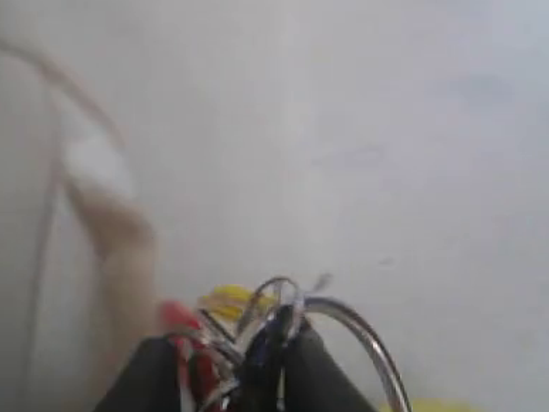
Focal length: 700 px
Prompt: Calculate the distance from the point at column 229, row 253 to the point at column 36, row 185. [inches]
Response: 2.3 in

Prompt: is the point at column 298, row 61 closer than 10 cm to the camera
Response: no

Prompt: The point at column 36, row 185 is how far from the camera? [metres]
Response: 0.196 m

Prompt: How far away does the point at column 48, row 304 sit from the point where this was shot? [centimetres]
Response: 18.4 cm

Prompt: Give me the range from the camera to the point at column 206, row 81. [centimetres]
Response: 23.1 cm

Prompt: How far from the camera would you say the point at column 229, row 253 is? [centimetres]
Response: 20.8 cm

